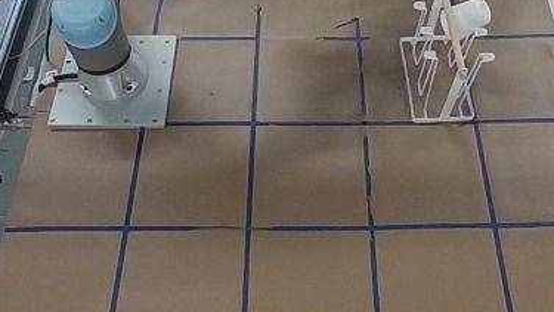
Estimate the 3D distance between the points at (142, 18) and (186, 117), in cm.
31.8
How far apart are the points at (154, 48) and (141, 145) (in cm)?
25.5
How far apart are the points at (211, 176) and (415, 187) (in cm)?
41.5
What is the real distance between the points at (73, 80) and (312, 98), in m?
0.531
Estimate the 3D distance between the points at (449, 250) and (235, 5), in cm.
77.5
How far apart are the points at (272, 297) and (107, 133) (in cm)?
50.5
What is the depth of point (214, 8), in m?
1.350
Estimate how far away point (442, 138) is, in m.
1.155
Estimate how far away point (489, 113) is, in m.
1.185
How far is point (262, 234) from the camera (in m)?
1.056
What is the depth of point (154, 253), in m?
1.039
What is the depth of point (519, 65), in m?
1.248
